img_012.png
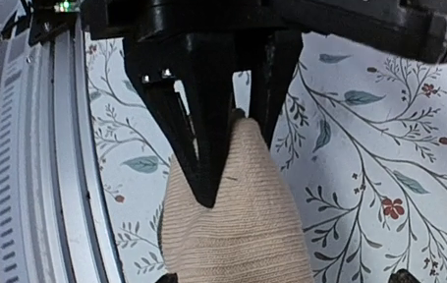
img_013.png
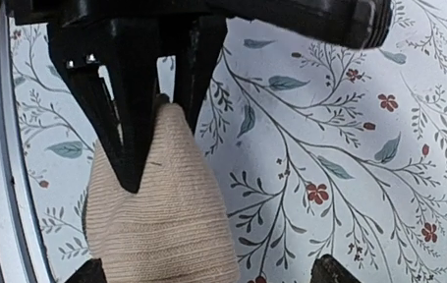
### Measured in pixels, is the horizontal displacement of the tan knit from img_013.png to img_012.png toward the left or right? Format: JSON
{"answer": "right"}

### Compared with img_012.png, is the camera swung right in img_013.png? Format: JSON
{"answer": "yes"}

